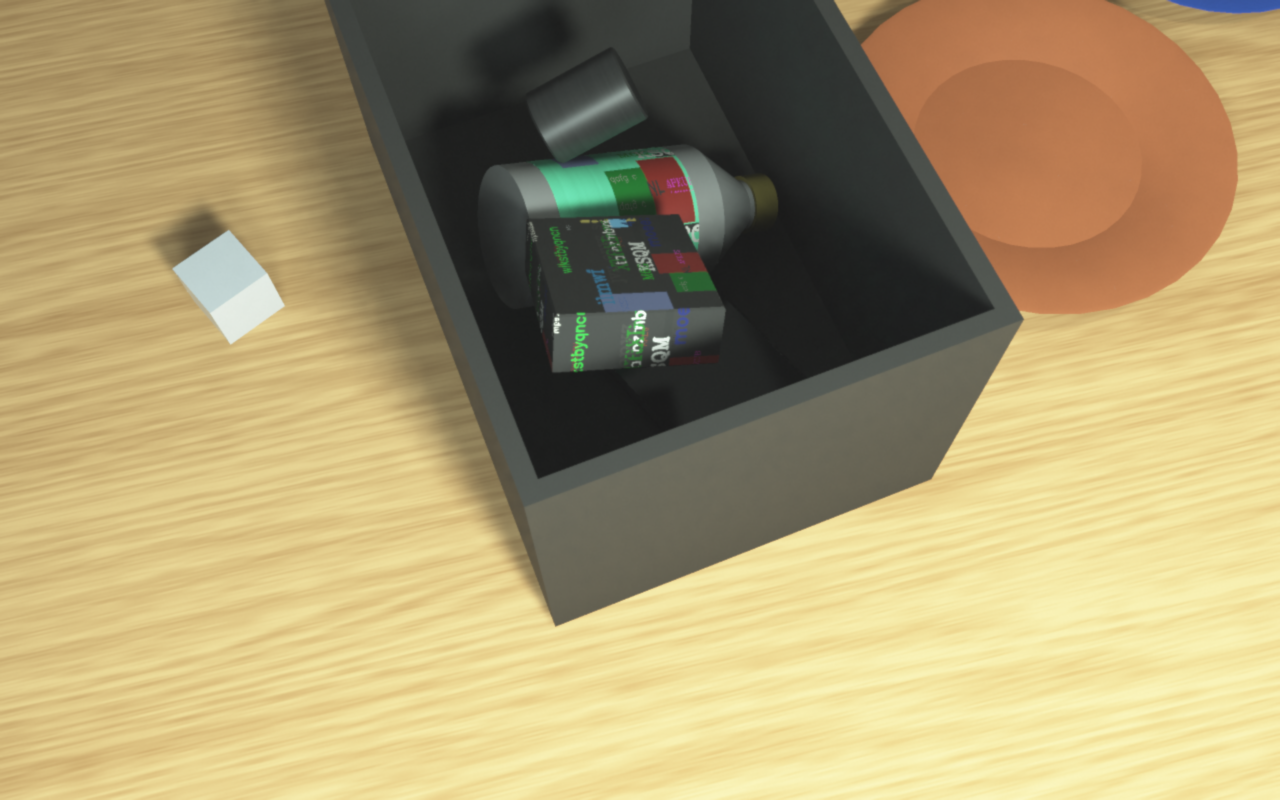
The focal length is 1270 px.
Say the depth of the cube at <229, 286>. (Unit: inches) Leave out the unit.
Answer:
25.2
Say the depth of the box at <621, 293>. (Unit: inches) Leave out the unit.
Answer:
20.3
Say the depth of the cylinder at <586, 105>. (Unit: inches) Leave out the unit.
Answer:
22.4
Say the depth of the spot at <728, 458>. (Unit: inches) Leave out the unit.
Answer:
19.1
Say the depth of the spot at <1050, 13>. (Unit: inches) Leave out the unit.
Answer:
29.0
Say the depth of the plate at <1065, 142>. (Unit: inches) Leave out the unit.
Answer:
28.0
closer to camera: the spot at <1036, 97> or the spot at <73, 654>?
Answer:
spot at <73, 654>
